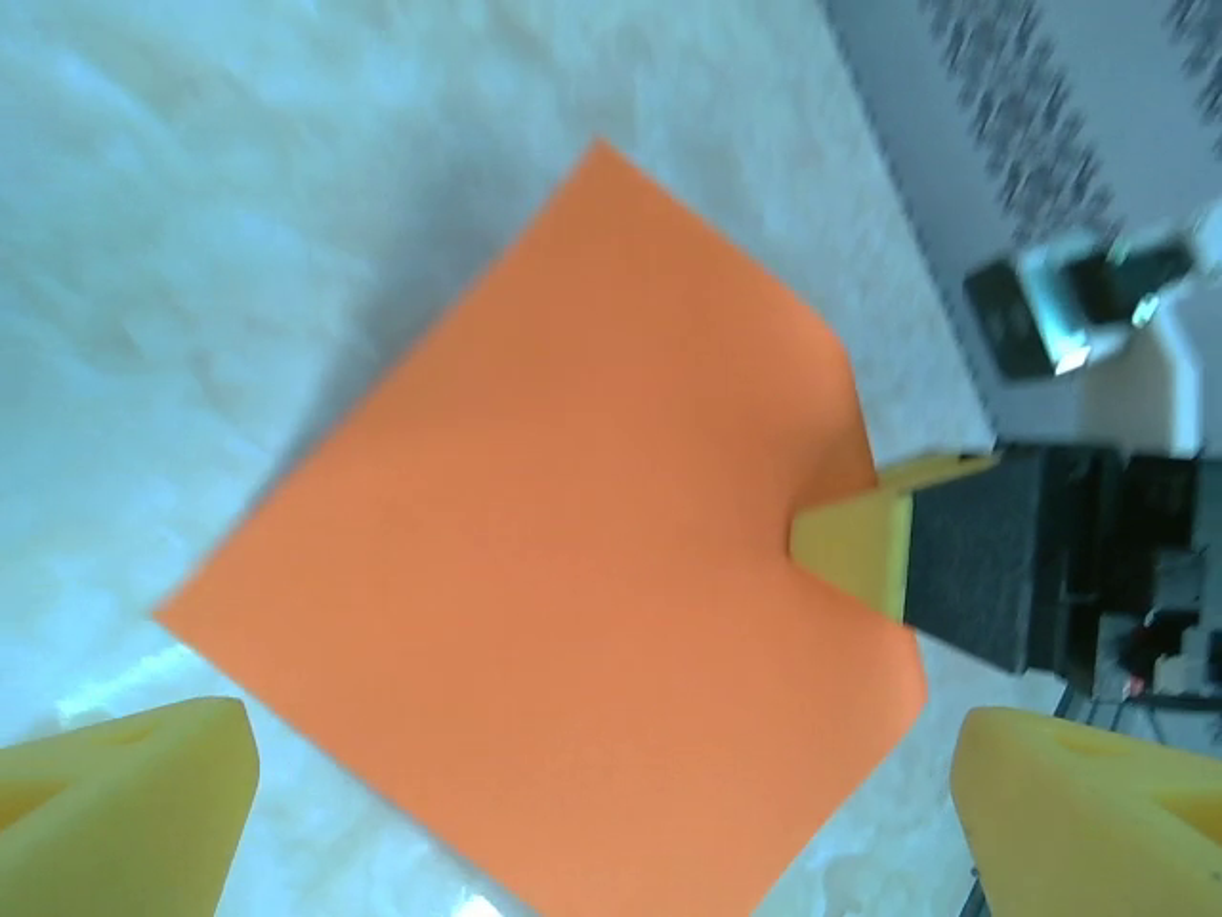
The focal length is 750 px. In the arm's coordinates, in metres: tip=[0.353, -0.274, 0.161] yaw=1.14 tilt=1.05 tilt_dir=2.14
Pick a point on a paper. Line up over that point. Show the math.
Paper: pixel (556, 554)
Going straight down, the gripper lands at: (224, 740)
Error right in the image ≈ 0.061 m
Error up in the image ≈ 0.050 m
Image right, in the arm's axes = (cos(yaw), sin(yaw)) = (cos(1.14), sin(1.14)) = (0.418, 0.909)
Image up, in the arm's axes = (-sin(yaw), cos(yaw)) = (-0.909, 0.418)
Move = error right × image right + error up × image up = 0.061 × (0.418, 0.909) + 0.050 × (-0.909, 0.418) = (-0.020, 0.076) m
Target = tip + move = (0.353, -0.274) + (-0.020, 0.076) = (0.333, -0.198) m
Distance to move = √((-0.020)² + 0.076²) = 0.079 m
Lined up before moving (within 0.02 m)? 0.079 ≥ 0.02, so no
